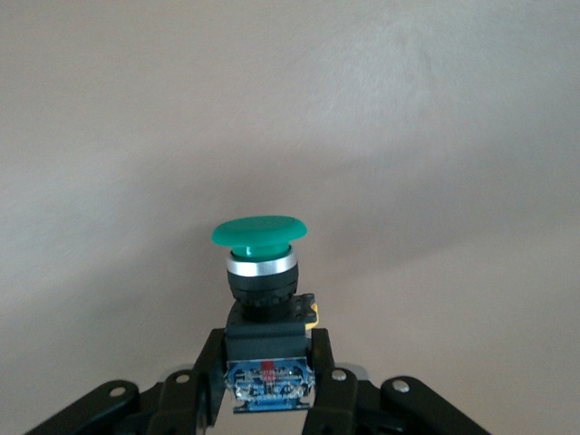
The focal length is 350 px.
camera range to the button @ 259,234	5.5 inches
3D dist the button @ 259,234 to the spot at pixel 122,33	6.4 inches
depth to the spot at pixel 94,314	9.9 inches
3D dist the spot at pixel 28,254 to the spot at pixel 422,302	11.0 inches
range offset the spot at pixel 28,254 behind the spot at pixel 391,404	5.4 inches
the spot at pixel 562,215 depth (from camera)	9.2 inches
